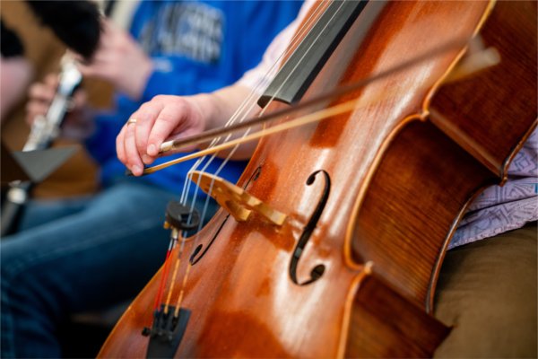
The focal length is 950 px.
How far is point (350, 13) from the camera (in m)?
1.20
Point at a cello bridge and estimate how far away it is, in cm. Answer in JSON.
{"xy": [236, 198], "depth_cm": 108.9}
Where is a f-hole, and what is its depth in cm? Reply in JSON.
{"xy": [309, 231], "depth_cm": 105.8}
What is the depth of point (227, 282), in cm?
107.2
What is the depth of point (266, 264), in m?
1.05
